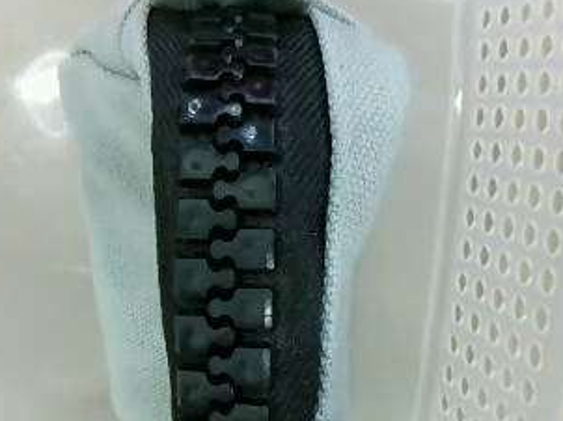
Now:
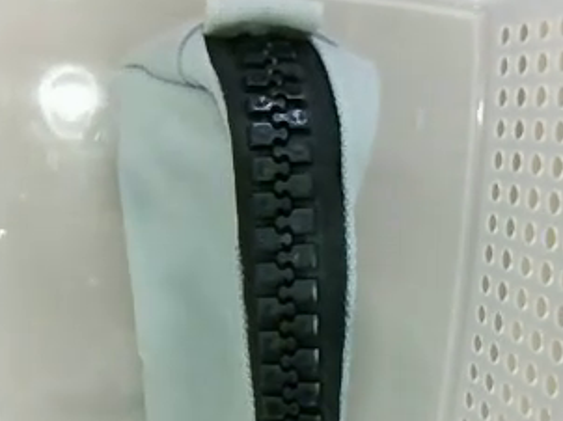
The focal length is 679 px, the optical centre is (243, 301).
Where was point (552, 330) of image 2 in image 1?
[530, 333]
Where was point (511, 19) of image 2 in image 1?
[492, 1]
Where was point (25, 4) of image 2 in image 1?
out of view
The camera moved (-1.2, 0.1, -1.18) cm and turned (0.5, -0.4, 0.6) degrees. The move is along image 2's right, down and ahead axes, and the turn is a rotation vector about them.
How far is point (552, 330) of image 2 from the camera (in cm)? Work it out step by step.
Match in image 1: (530, 333)
Lens distortion: too large to triangulate
Estimated depth ≈ 20.8 cm
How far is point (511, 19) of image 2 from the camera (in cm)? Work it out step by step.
Match in image 1: (492, 1)
Lens distortion: too large to triangulate
Estimated depth ≈ 21.6 cm
